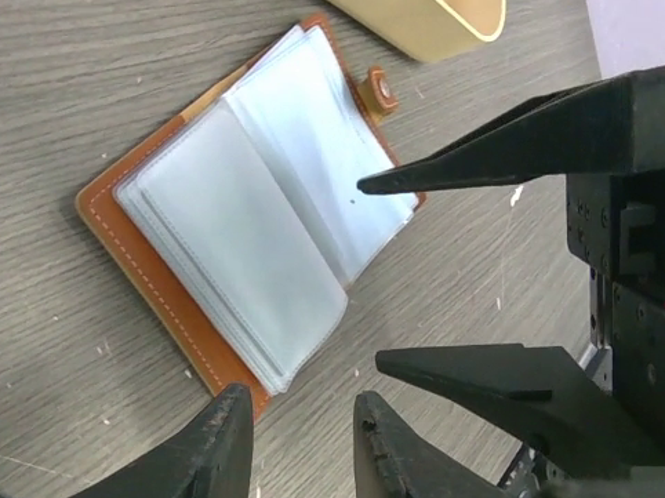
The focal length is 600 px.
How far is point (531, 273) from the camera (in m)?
0.440
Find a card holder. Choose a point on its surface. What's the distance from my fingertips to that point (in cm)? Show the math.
Where the fingertips would meet: pixel (300, 401), depth ≈ 14.9 cm
Card holder: pixel (202, 200), depth ≈ 20.5 cm
Ahead = object depth − fingertip depth = 20.5 − 14.9 = 5.6 cm
Right of the fingertips ≈ -3.5 cm
Down from the fingertips ≈ -6.2 cm
Distance = √(ahead² + right² + down²) = √(5.6² + (-3.5)² + (-6.2)²) = 9.1 cm
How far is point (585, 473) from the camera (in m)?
0.179
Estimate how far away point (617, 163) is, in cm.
14.2
